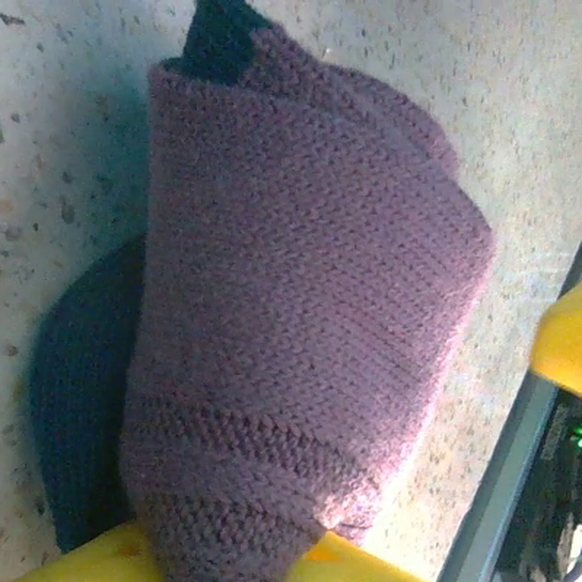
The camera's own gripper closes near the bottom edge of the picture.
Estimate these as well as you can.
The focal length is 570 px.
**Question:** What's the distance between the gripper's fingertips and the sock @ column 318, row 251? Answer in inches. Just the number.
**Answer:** 2.1

